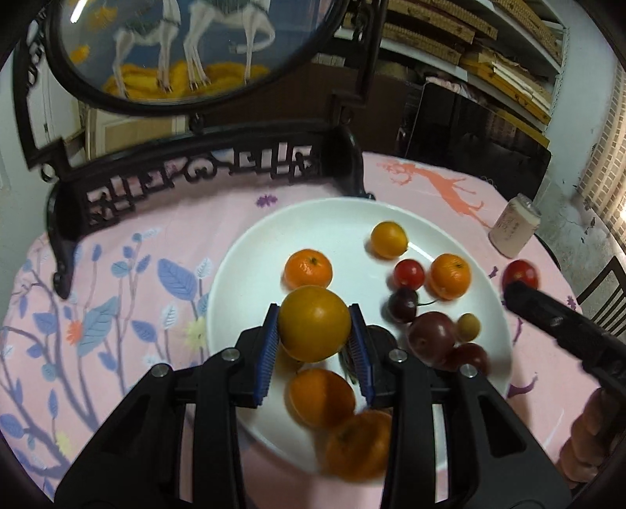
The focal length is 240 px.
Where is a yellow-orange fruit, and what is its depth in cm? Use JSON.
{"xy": [314, 323], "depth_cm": 10.0}
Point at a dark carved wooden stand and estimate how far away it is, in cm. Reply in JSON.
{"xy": [203, 168], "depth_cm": 23.5}
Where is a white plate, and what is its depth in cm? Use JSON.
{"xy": [250, 250], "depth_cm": 19.2}
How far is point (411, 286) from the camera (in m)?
0.194
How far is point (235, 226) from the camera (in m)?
0.245
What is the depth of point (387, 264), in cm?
23.2
